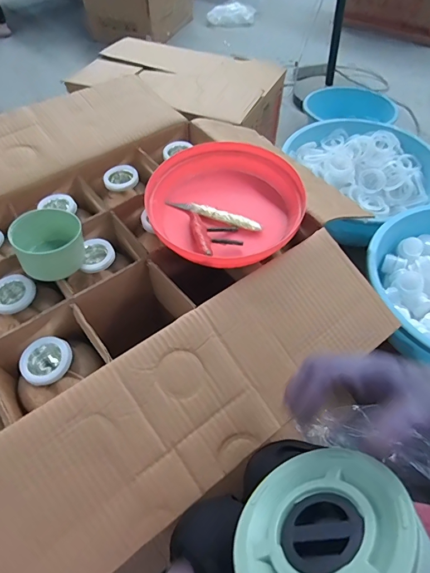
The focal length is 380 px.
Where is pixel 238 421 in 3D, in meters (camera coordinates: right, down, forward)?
(0.028, 0.159, 0.443)

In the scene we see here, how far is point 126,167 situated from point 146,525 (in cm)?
52.2

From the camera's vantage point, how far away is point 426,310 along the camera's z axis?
0.680 metres

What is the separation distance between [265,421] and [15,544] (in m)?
0.280

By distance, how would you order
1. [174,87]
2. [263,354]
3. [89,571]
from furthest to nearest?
[174,87]
[263,354]
[89,571]

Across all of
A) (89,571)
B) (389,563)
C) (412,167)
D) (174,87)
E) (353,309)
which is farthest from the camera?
(174,87)

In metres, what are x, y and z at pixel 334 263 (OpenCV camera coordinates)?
(0.169, -0.032, 0.533)

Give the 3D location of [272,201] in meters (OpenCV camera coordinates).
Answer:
(0.089, -0.134, 0.589)

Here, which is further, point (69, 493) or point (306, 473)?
point (69, 493)

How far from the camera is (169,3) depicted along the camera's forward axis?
6.946ft

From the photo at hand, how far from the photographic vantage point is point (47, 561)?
361 millimetres

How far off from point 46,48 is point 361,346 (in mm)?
2516

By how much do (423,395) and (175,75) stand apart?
4.263 ft

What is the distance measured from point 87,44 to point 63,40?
7.05 inches

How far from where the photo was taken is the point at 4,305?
0.494 metres

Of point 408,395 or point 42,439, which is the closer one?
point 408,395

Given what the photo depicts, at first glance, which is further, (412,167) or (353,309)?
(412,167)

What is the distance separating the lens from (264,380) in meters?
0.461

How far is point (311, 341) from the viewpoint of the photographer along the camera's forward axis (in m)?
0.492

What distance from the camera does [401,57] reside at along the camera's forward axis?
79.61 inches

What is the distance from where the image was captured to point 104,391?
16.22 inches

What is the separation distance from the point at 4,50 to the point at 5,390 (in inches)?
97.04

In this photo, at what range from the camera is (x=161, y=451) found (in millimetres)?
413
